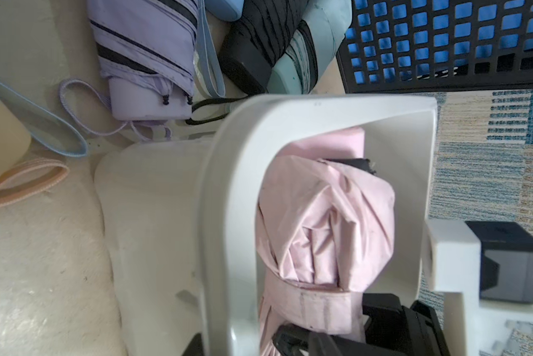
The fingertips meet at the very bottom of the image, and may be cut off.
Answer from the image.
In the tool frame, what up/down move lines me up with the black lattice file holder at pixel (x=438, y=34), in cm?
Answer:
Go 8.7 cm up.
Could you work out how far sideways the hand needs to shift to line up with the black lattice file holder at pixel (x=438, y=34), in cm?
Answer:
It comes to 19.9 cm right.
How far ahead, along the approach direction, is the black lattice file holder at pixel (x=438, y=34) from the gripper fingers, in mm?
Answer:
296 mm forward.
